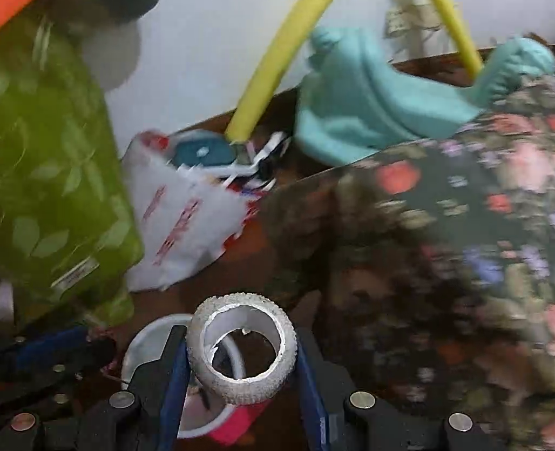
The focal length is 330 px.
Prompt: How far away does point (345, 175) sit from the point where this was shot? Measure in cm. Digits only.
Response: 22

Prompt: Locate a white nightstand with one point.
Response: white nightstand not visible

